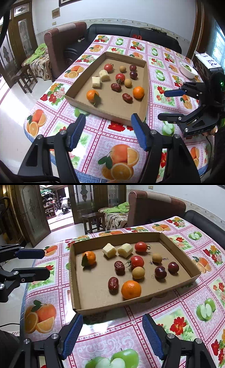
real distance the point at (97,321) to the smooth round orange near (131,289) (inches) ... 3.2
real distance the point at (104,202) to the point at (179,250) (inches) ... 122.8
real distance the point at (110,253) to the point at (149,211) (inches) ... 51.3
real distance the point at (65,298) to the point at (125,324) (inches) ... 5.1
